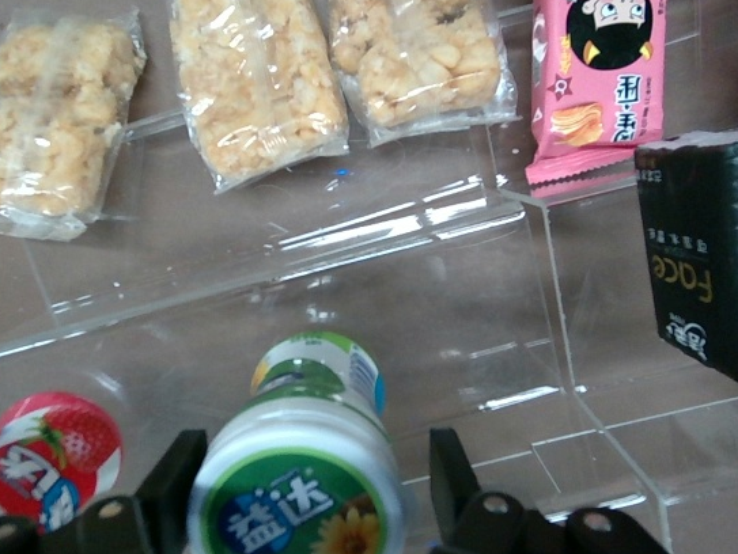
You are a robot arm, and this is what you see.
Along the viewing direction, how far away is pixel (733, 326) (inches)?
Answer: The camera is 6in from pixel (733, 326).
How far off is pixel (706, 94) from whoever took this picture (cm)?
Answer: 27cm.
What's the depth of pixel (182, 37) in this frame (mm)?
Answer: Close to 240mm.
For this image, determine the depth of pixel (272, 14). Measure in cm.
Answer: About 23cm.
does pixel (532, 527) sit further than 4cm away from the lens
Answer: yes
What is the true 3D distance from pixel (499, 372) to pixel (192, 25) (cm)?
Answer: About 24cm apart.
